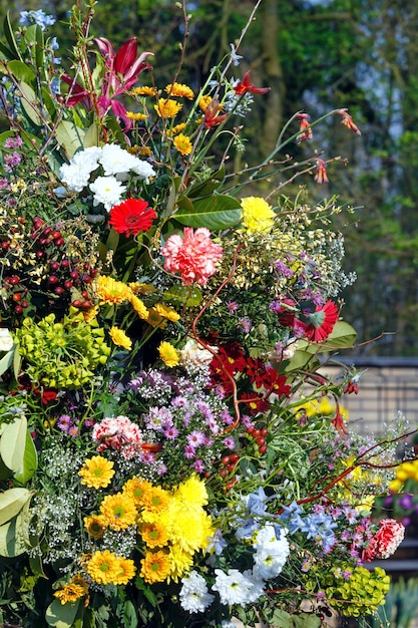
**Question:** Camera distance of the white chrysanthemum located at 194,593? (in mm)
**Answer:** 1628 millimetres.

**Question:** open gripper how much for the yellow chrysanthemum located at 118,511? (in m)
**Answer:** 0.048 metres.

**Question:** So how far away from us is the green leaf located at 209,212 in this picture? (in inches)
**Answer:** 67.6 inches.

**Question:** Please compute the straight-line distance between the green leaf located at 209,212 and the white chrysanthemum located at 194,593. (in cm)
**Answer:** 49.9 centimetres.

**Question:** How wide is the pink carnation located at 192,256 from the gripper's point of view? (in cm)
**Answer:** 7.3 centimetres.

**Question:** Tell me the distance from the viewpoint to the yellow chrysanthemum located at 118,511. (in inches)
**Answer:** 62.8 inches.

